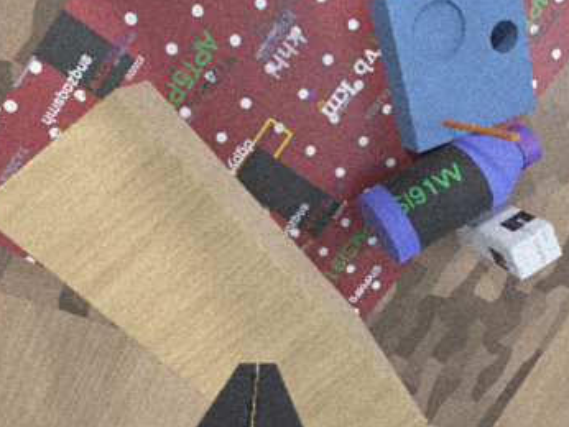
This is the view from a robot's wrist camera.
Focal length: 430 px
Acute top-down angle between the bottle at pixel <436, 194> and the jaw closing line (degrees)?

28

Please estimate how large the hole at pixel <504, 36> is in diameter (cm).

2

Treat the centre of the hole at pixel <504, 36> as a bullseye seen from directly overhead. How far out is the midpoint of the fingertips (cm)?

21

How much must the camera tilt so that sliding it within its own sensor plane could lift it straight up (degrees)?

68

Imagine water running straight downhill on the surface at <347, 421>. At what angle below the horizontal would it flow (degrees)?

0

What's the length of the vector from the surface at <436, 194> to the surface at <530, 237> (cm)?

6

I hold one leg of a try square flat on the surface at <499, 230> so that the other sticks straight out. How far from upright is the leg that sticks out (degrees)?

90

